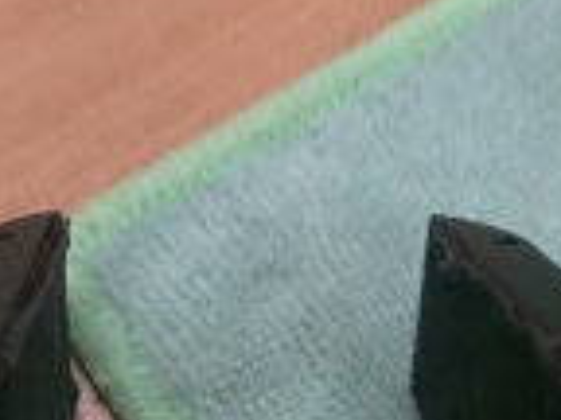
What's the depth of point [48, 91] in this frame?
Around 13.1 cm.

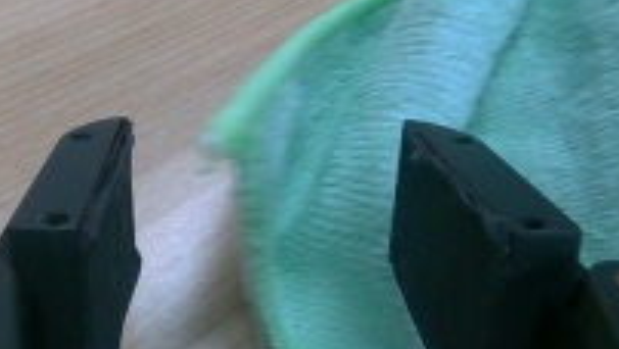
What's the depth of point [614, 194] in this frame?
Around 15.0 cm.

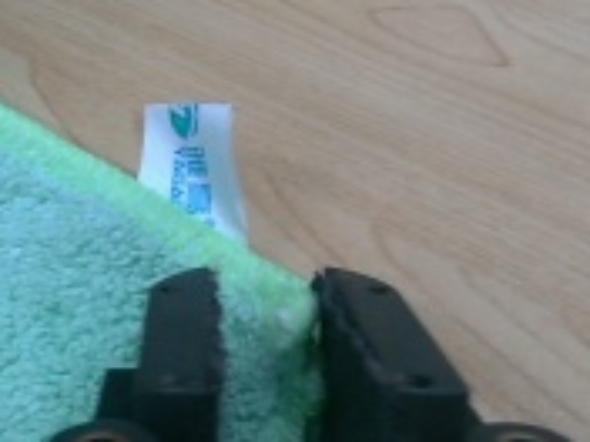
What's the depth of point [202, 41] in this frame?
Around 16.0 cm.

